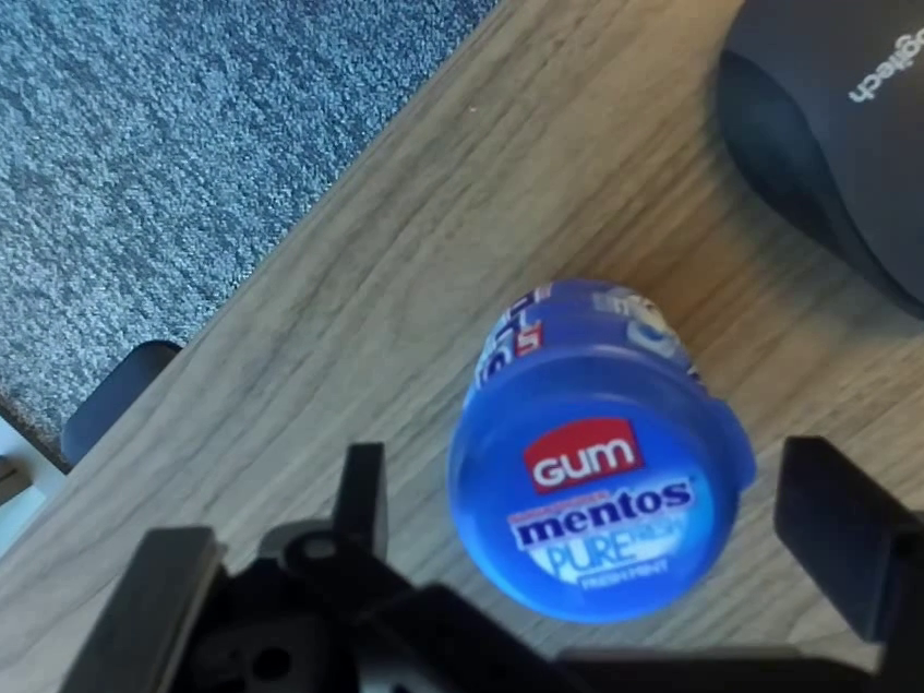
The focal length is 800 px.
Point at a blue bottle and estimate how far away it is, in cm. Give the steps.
Pixel: (591, 503)
Opposite edges: (463, 547), (698, 376)
Size in pixels = sqrt((698 - 463)^2 + (547 - 376)^2) = 291 px
Physical size ≈ 5.5 cm
Depth = focal length * physical size / size in pixels = 800 * 5.5 / 291 = 15.1 cm
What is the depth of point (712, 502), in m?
0.140
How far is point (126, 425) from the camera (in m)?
0.269
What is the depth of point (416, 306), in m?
0.240
